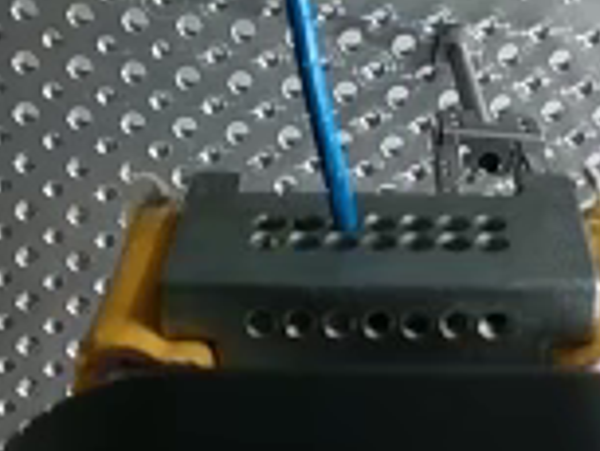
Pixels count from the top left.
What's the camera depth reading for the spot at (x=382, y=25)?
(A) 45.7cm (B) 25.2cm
A

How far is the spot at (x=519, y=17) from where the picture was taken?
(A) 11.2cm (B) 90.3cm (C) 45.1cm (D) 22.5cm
C

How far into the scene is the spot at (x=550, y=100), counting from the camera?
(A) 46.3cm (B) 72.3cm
A

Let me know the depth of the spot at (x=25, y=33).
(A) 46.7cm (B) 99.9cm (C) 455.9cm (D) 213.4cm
A

